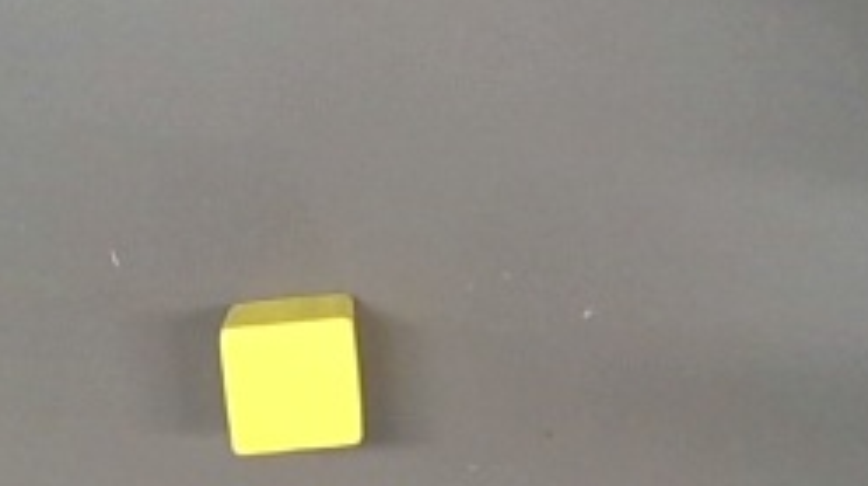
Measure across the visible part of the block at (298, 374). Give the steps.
Actual span ~ 5.2 cm
Opposite edges: (222, 381), (362, 369)
Span in the image = sqrt((362 - 222)**2 + (381 - 369)**2) = 141 px
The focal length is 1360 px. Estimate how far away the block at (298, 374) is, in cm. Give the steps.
Depth = focal length * actual span / span in the image = 1360 * 5.2 / 141 = 50.2 cm
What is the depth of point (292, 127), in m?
0.537
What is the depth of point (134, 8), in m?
0.528
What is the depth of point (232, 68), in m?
0.532
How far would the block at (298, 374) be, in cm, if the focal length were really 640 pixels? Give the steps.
Depth = focal length * actual span / span in the image = 640 * 5.2 / 141 = 23.6 cm
